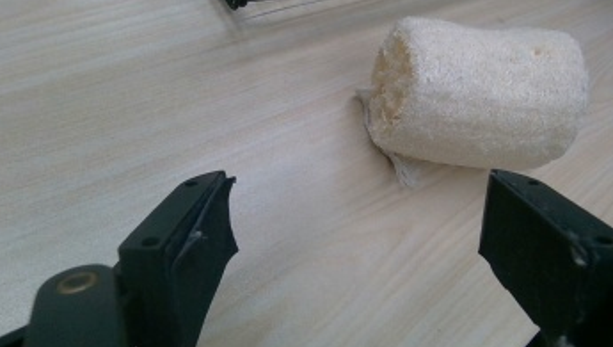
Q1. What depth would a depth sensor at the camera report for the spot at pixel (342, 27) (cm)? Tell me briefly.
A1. Its depth is about 21.7 centimeters.

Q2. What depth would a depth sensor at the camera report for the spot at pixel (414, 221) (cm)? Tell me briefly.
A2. Its depth is about 17.7 centimeters.

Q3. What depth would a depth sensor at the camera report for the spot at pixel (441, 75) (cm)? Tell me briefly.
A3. Its depth is about 14.1 centimeters.

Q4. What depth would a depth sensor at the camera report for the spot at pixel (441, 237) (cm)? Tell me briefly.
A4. Its depth is about 17.7 centimeters.

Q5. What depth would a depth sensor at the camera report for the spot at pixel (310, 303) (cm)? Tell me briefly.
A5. Its depth is about 15.0 centimeters.

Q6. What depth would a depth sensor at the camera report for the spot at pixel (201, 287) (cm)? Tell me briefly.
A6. Its depth is about 8.2 centimeters.

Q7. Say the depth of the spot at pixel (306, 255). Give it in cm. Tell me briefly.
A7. Close to 15.8 centimeters.

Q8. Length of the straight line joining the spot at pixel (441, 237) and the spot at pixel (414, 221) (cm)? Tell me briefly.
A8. Roughly 1.5 centimeters in a straight line.

